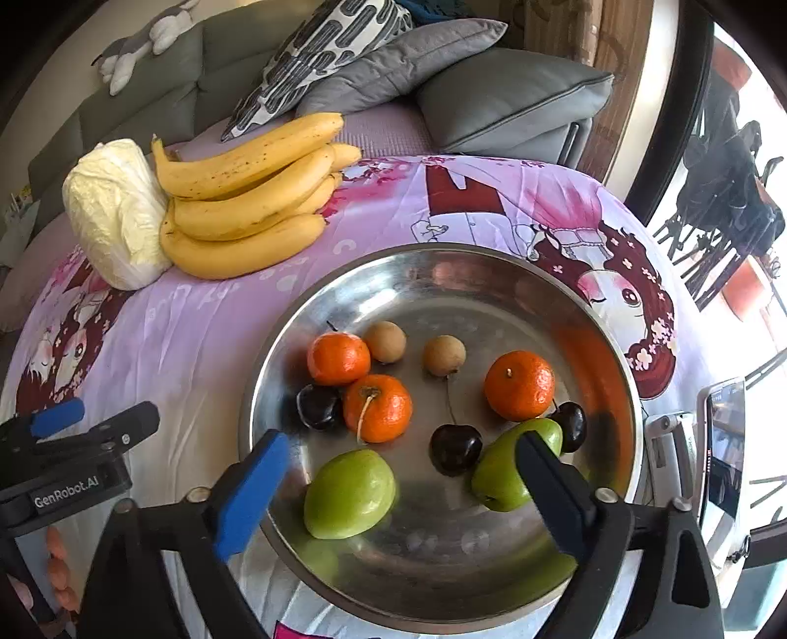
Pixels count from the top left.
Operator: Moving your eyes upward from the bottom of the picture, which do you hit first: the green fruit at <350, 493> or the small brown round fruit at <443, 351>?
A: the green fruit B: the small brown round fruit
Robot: A
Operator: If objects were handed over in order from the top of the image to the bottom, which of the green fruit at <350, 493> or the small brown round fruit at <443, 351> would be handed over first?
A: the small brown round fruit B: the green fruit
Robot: A
